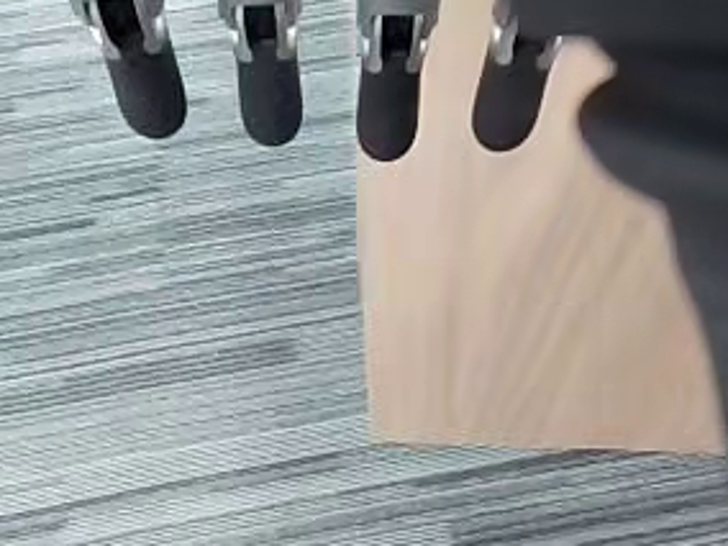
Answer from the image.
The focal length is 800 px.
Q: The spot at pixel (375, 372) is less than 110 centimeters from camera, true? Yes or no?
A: yes
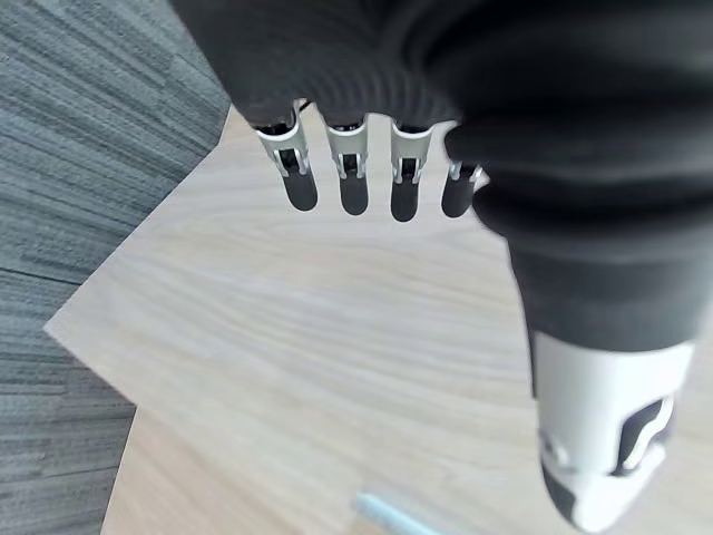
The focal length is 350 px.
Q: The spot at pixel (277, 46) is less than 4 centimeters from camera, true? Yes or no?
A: no
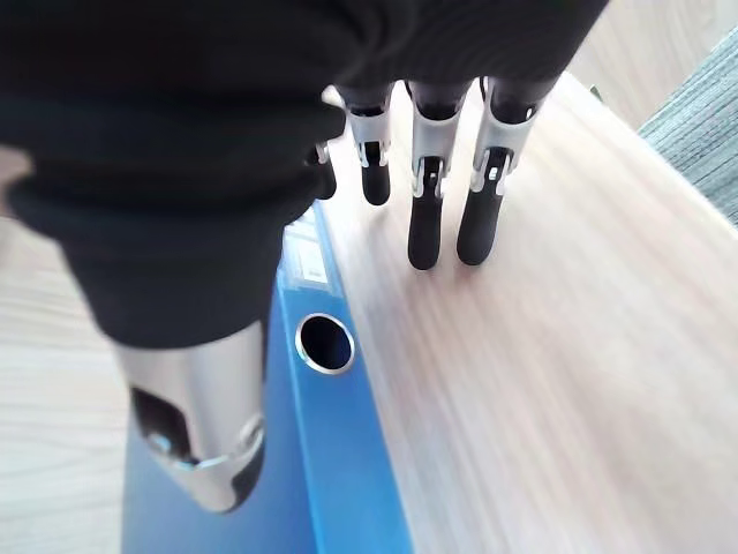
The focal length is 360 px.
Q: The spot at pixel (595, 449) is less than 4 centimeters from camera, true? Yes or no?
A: no
